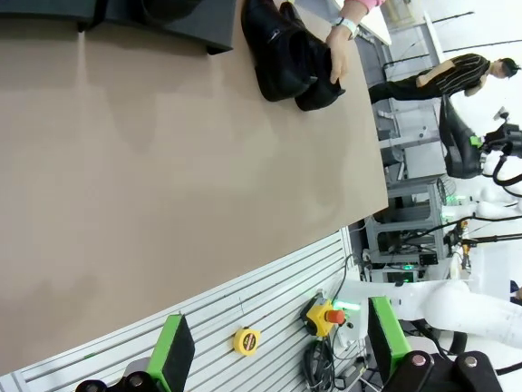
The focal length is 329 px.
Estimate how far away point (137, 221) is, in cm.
39.6
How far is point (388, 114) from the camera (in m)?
3.883
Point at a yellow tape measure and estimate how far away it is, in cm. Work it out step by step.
Location: (245, 340)
Edges: (243, 355), (247, 328)
Apparent size = sqrt((247 - 243)**2 + (355 - 328)**2) = 27 px
True size ~ 5.8 cm
Depth = focal length * true size / apparent size = 329 * 5.8 / 27 = 70.7 cm
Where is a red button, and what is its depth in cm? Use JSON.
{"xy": [327, 314], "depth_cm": 84.3}
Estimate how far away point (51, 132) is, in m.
0.310
